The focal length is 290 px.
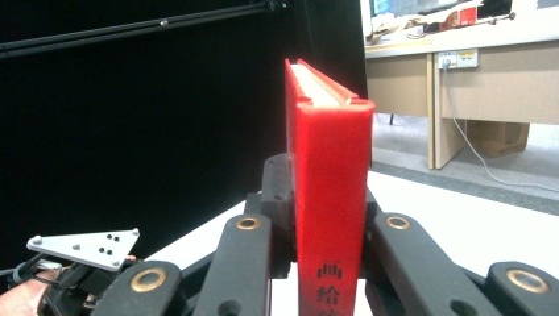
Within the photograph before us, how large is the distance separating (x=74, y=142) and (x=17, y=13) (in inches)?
15.88

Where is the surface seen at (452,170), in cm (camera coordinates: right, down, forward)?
(100.8, 7.2, 165.3)

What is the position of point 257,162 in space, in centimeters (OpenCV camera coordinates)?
(-10.8, 2.3, 145.4)

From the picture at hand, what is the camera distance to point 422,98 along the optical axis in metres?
1.582

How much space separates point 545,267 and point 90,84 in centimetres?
119.7

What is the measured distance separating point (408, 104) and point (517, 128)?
63.3 centimetres

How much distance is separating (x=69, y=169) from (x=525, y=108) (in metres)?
1.853

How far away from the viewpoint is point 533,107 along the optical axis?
124.5 centimetres

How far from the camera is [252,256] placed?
6.0cm

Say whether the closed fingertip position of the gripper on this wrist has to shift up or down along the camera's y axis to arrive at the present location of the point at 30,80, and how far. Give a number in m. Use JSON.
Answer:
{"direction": "up", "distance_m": 0.245}

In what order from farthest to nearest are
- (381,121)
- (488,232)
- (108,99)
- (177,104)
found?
(381,121), (177,104), (108,99), (488,232)

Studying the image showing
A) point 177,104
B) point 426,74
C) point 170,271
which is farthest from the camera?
point 426,74

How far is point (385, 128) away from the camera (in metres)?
2.422

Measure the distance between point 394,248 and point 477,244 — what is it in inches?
13.95

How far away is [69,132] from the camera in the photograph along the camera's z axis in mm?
951

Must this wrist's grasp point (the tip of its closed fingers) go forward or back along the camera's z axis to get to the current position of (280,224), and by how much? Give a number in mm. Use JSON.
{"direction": "back", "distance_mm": 34}

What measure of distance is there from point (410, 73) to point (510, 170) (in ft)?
2.485

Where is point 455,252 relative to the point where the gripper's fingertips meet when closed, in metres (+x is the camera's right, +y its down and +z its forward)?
(0.198, 0.104, 0.221)

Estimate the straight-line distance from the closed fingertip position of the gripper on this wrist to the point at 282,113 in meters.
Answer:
1.410

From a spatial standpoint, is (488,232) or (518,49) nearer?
(488,232)

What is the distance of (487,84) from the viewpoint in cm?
133.0

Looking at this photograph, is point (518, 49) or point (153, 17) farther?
point (518, 49)

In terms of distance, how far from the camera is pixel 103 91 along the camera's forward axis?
0.996m

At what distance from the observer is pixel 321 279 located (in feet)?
0.235

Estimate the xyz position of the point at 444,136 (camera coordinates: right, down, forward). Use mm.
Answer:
(951, -125, 1635)

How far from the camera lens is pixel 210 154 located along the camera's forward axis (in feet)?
4.205

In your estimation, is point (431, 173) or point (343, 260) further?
point (431, 173)
